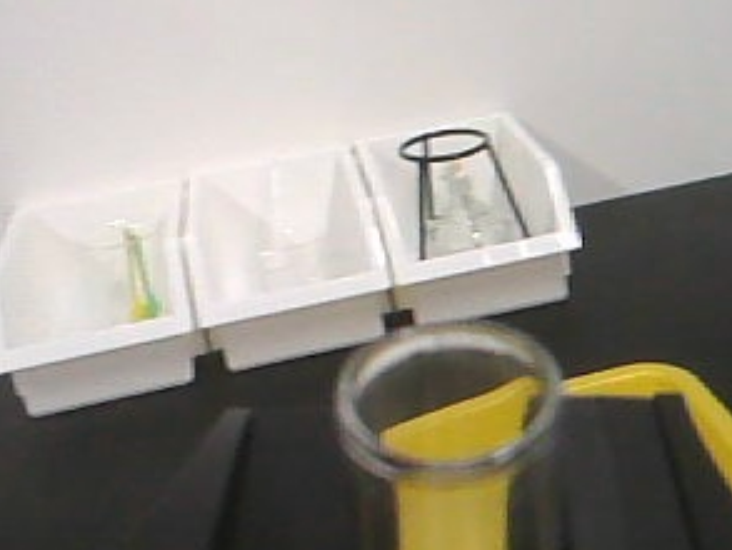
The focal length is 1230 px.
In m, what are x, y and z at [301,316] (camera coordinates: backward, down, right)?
(-0.994, 0.033, -0.051)

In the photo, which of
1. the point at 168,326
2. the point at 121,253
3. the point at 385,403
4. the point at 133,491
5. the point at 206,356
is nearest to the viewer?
the point at 385,403

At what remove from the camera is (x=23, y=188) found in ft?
3.758

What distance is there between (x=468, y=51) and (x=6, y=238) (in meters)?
0.447

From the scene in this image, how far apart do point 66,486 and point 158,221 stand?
322 millimetres

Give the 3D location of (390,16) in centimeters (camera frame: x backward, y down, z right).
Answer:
(-113.5, -24.0, 2.3)

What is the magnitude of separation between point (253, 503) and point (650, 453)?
0.110 ft

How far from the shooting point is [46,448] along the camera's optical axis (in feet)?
3.111

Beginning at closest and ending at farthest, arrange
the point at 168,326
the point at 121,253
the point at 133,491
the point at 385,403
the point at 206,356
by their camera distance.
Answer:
the point at 385,403 < the point at 133,491 < the point at 168,326 < the point at 206,356 < the point at 121,253

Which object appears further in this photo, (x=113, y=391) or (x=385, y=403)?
(x=113, y=391)

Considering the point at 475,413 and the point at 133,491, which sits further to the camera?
the point at 133,491

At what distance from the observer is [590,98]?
3.903ft

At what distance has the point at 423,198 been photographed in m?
1.038

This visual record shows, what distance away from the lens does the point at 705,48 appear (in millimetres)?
1187

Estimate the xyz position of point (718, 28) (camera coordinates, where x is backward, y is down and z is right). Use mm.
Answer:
(-1181, -241, 345)

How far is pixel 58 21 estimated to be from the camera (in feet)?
3.599

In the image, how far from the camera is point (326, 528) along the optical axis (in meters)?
0.101

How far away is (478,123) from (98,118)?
1.157 ft

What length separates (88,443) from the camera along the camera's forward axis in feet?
3.101

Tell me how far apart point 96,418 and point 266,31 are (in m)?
0.379

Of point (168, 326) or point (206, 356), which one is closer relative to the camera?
point (168, 326)

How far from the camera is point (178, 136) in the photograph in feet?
3.767
